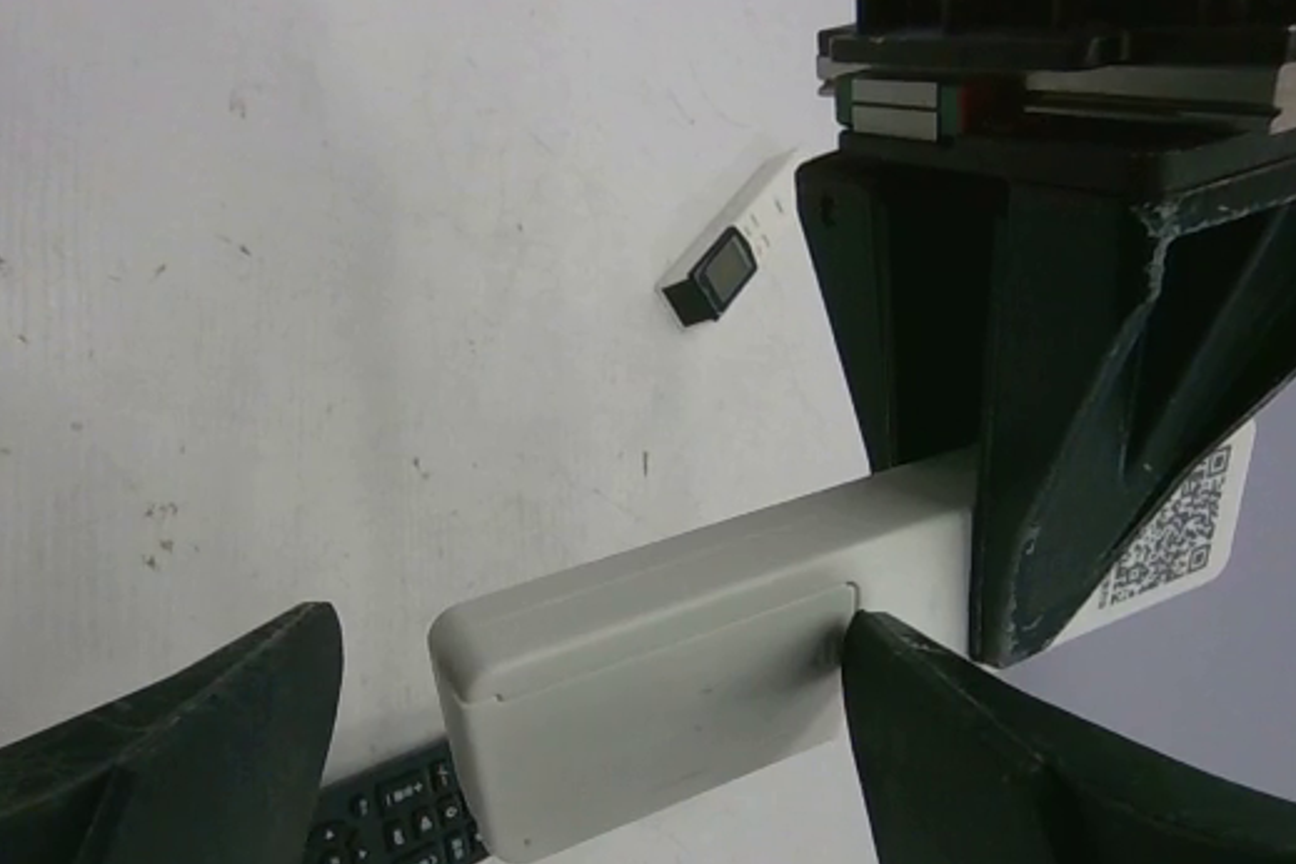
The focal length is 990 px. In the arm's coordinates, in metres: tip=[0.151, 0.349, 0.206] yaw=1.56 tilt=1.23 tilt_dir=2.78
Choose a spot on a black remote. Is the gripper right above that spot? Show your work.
Black remote: at (393, 835)
Going straight down, the gripper lands at: (587, 632)
Gap right in the image ≈ 0.088 m, after correcting for the viewing angle (in raw pixels, the point is left of the landing spot)
Gap up in the image ≈ -0.050 m
Image right, in the arm's axes = (cos(yaw), sin(yaw)) = (cos(1.56), sin(1.56)) = (0.011, 1.000)
Image up, in the arm's axes = (-sin(yaw), cos(yaw)) = (-1.000, 0.011)
Move = gap right × image right + gap up × image up = 0.088 × (0.011, 1.000) + (-0.050) × (-1.000, 0.011) = (0.051, 0.087) m
New position = tip + move = (0.151, 0.349) + (0.051, 0.087) = (0.202, 0.436) m
Distance to move = √(0.051² + 0.087²) = 0.101 m
Lined up (within 0.02 m)? 0.101 ≥ 0.02, so no
